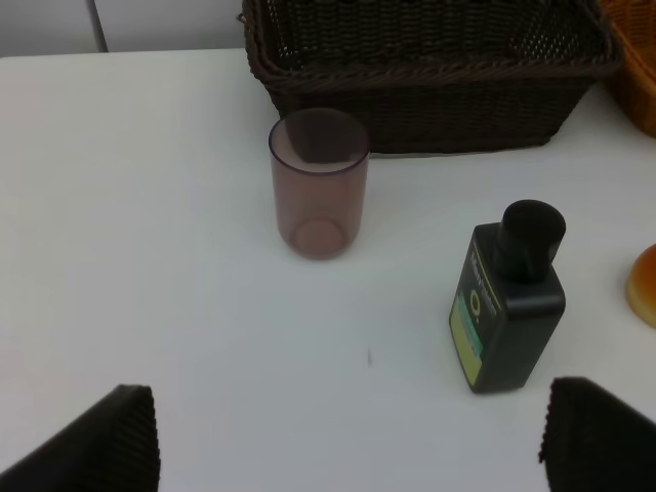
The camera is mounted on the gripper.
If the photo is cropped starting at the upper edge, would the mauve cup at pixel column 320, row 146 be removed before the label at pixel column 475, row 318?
yes
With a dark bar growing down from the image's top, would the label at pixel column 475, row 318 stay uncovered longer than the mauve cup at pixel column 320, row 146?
yes
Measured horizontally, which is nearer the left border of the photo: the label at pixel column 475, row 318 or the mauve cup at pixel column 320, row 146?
the mauve cup
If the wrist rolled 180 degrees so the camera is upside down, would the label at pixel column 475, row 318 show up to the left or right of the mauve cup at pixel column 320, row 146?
left
